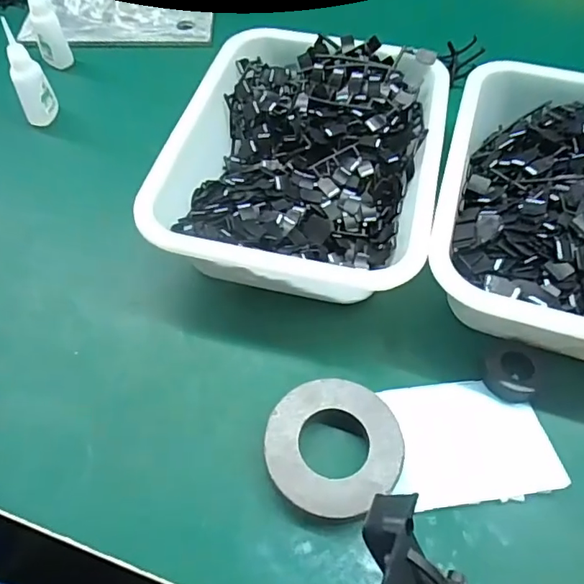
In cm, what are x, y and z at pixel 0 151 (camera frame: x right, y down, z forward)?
(-26.0, -12.5, 47.1)

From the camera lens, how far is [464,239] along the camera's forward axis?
34.0cm

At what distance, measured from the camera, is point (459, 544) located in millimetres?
279

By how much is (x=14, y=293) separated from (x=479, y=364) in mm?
318

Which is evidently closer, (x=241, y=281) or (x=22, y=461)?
(x=22, y=461)

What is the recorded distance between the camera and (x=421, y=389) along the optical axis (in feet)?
1.108

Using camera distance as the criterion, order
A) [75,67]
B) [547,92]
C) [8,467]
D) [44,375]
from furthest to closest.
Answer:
[75,67] > [547,92] > [44,375] > [8,467]

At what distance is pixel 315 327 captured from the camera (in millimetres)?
354

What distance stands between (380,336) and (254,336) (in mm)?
83

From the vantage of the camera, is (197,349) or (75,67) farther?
(75,67)

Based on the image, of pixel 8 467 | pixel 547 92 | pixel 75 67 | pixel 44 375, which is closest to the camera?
pixel 8 467

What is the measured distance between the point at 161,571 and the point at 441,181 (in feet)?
0.936

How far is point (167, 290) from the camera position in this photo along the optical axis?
37.0 centimetres

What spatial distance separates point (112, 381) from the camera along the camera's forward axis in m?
0.333

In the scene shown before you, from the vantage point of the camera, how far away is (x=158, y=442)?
0.312 meters

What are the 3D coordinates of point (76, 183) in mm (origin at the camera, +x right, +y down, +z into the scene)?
(-184, -92, 450)

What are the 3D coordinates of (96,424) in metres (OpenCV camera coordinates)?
(-0.118, 0.080, 0.317)

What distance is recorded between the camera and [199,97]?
39.8 centimetres

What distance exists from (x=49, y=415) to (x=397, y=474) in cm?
20.7

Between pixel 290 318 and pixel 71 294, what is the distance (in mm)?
156

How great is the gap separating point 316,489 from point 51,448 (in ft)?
0.509

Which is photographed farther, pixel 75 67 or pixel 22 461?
pixel 75 67

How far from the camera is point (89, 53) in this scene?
0.538 meters
